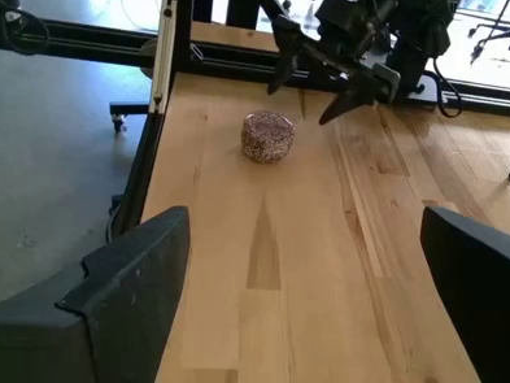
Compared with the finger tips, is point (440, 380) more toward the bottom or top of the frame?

bottom

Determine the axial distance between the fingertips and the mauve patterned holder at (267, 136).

36.3 cm

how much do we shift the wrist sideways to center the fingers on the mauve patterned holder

left 1.8 cm

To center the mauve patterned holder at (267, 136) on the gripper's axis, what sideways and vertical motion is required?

left 1.8 cm, down 10.1 cm

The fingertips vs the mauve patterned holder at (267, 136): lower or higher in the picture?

lower

